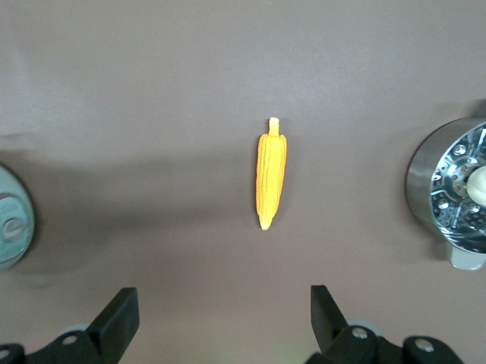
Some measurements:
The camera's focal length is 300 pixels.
From the image, the width of the corn is estimated at 5 centimetres.
The real-world length of the corn comes to approximately 21 centimetres.
